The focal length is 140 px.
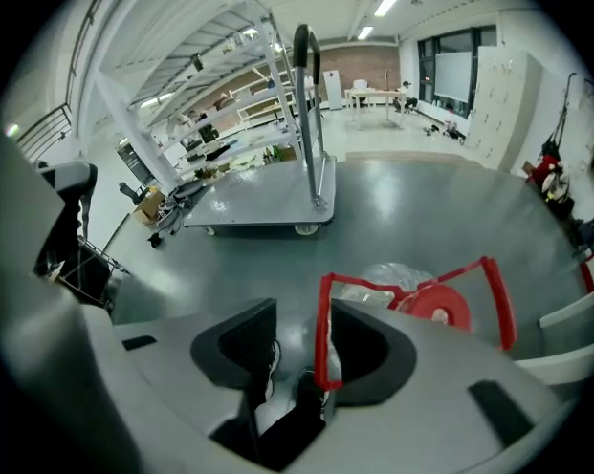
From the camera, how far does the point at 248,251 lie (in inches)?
34.63

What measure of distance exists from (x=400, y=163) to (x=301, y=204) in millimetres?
1044

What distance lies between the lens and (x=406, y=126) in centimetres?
221.9

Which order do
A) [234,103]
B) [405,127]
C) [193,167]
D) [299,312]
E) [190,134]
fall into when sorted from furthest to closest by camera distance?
[405,127], [193,167], [190,134], [234,103], [299,312]

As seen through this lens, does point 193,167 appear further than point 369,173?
Yes

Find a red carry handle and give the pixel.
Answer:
[323, 326]

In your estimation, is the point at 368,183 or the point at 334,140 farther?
the point at 334,140

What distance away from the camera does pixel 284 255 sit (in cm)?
79.3

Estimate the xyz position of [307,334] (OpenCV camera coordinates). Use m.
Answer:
(0.042, 0.408, 0.538)

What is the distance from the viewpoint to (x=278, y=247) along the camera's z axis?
0.836 m

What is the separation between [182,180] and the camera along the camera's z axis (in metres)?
1.862

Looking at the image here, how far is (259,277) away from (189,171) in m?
1.865

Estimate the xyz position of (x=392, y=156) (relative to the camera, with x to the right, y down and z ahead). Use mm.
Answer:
(1157, -973, 1407)

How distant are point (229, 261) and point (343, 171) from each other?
111.6cm

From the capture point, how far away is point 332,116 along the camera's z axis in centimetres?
370.8

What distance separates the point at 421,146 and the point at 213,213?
9.661 feet

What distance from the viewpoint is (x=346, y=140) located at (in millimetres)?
2262

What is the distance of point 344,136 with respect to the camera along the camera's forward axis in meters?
2.404
